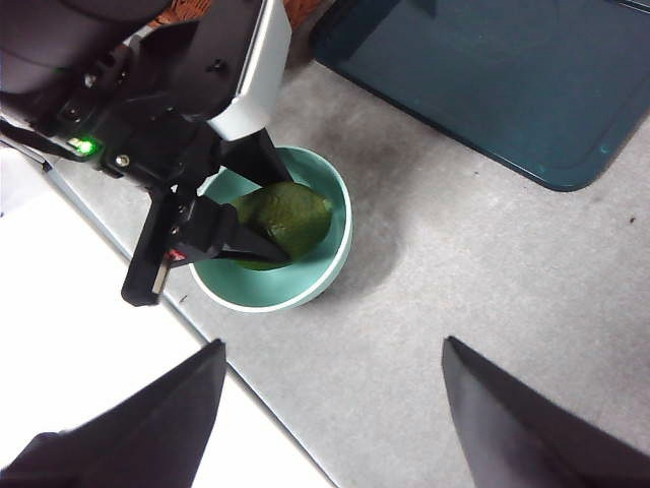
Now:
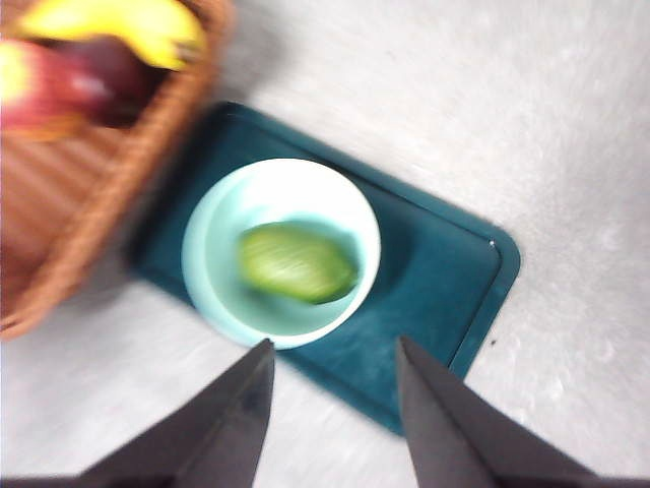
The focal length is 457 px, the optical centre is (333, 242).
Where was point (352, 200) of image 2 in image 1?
out of view
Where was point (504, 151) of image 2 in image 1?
out of view
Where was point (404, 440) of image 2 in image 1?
[558, 192]
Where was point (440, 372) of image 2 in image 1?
on the gripper
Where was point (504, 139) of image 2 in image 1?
out of view
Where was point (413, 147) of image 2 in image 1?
out of view
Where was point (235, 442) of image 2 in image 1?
on the gripper
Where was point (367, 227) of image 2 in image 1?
out of view
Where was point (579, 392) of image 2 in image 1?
out of view
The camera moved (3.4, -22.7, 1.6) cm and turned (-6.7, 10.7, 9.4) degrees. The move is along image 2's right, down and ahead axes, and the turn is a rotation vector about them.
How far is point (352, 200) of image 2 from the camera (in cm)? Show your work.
In image 1: out of view, so can't triangulate
Estimated depth: about 28.5 cm
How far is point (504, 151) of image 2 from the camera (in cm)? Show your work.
In image 1: out of view, so can't triangulate
Estimated depth: about 33.6 cm
